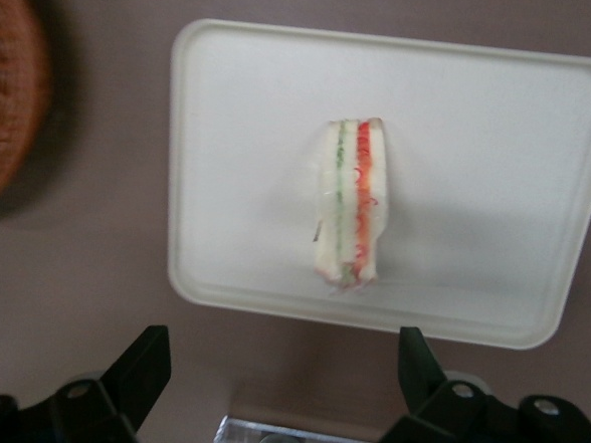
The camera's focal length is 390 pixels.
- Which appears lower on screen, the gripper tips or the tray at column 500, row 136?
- the gripper tips
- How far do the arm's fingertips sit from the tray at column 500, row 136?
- about 27.1 cm
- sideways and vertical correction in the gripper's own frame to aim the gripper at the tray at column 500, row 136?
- right 17.3 cm / up 8.4 cm
